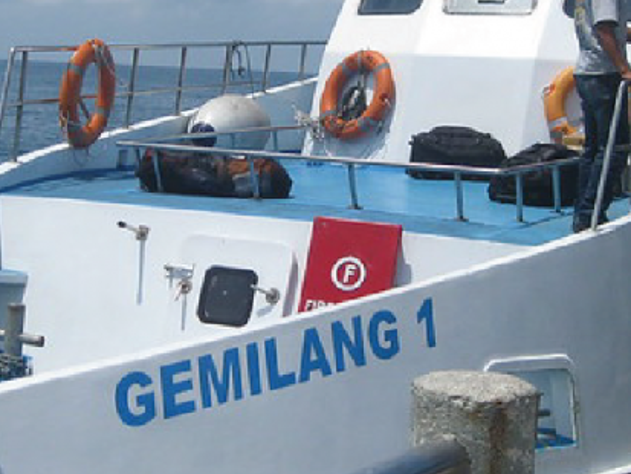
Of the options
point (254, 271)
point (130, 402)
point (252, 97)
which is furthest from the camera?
point (252, 97)

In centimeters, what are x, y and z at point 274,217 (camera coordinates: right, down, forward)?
(-22, -10, 772)

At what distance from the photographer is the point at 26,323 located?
321 inches

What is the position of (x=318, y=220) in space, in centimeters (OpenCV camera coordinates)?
(2, -8, 745)

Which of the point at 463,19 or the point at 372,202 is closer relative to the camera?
the point at 372,202

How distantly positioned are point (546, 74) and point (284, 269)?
12.2 ft

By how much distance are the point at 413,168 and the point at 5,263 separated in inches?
104

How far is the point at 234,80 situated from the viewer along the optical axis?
12.1 m

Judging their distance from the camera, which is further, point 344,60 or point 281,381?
point 344,60

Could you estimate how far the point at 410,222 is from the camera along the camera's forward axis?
25.7ft

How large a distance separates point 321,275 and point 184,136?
7.62 feet

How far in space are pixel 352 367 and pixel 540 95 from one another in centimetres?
462

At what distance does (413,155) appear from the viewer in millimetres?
10189

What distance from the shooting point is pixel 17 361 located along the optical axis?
7.10 meters

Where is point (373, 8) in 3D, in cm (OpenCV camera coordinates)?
(46, -182, 1169)

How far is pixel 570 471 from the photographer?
704 cm

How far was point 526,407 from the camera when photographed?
3.33m

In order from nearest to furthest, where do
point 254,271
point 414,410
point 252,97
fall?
point 414,410 < point 254,271 < point 252,97

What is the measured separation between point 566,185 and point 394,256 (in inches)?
90.9

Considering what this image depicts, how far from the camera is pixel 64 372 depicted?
6160 millimetres

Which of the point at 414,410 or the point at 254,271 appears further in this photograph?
the point at 254,271

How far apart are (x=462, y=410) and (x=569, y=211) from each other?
562 cm

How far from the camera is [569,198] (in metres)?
9.15
